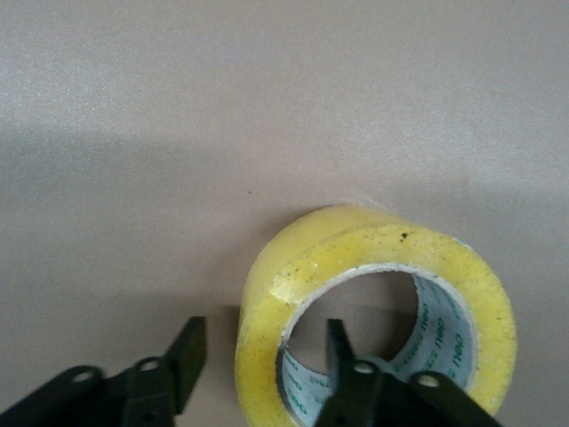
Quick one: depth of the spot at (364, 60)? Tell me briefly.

Approximately 15.5cm.

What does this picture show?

It shows a roll of yellow tape on a plain greyish surface, with black gripper fingers at the bottom of the view.

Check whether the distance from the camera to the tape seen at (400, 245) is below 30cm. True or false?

true

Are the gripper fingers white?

No, they are black.

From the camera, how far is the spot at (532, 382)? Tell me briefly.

Roughly 19.0cm.

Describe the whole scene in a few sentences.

A roll of yellowish tape with a pale, printed cardboard core lies on a plain greyish-beige surface. Two black gripper fingers reach in from the bottom edge, one to the left of the roll and the other overlapping its opening. The rest of the surface is empty, with soft shadows across it.

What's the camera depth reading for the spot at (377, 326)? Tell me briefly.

Roughly 17.5cm.

